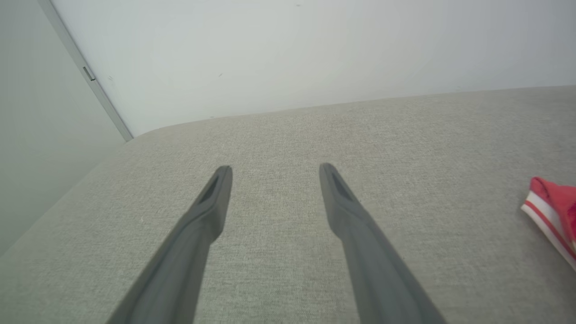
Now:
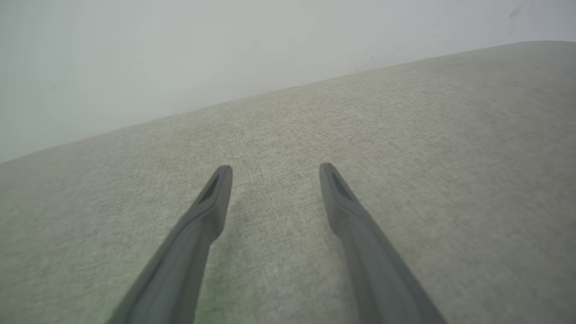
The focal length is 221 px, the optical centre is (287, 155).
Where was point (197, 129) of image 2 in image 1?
[335, 121]
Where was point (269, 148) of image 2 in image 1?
[389, 141]
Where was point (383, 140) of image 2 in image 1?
[470, 148]
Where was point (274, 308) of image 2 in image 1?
[398, 209]
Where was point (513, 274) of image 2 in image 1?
[527, 224]
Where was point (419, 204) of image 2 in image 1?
[483, 186]
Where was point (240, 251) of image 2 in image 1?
[379, 186]
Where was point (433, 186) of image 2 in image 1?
[496, 179]
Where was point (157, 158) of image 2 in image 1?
[316, 135]
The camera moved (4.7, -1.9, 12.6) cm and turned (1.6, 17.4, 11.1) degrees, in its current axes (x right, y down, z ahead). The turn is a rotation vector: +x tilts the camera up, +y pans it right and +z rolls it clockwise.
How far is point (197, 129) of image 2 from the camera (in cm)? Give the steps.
Same point in image 1: (335, 121)
Lens distortion: small
Without the rotation = (335, 121) rotated by (-1.6, -17.4, -11.1) degrees = (261, 126)
Parallax in x = 261 − 197 = 64 px
Pixels from centre = 261 − 287 = -26 px
Depth = (focal length × move right − pixels from centre × move ahead) / parallax = (221 × 4.7 − (-26) × 12.6) / 64 = (1038.7 − (-327.6)) / 64 = 1366.3 / 64 = 21.3 cm
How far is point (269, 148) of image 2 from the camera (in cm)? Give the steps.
Same point in image 1: (389, 141)
Lens distortion: small
Without the rotation = (389, 141) rotated by (-1.6, -17.4, -11.1) degrees = (312, 137)
Parallax in x = 312 − 269 = 43 px
Pixels from centre = 312 − 287 = 25 px
Depth = (focal length × move right − pixels from centre × move ahead) / parallax = (221 × 4.7 − 25 × 12.6) / 43 = (1038.7 − 315) / 43 = 723.7 / 43 = 16.8 cm
